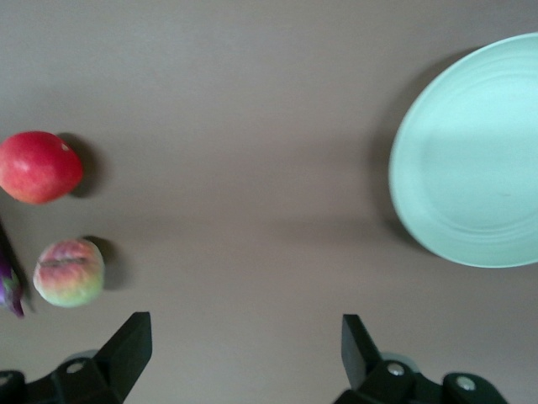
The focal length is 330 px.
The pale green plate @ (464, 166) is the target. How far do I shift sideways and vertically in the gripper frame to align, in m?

Right by 0.214 m / up by 0.078 m.

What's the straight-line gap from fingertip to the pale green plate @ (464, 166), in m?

Approx. 0.291 m.

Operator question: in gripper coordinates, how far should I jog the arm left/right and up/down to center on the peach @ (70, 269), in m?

Left by 0.220 m / down by 0.041 m.

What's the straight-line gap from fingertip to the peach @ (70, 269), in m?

Approx. 0.305 m.

